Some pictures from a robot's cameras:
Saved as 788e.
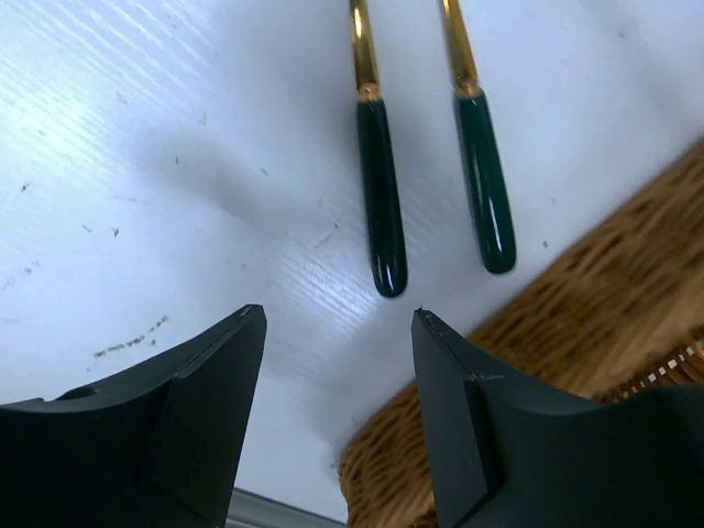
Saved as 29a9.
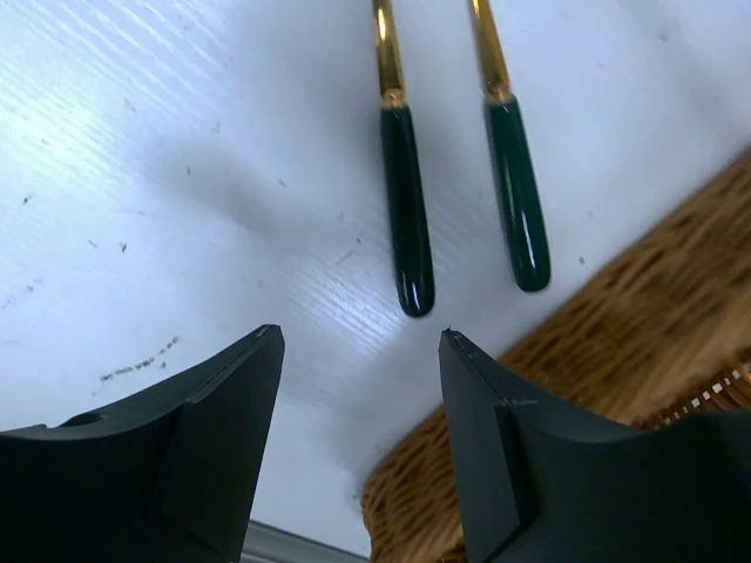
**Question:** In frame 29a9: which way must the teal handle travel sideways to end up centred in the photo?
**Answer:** left

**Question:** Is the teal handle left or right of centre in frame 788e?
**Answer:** right

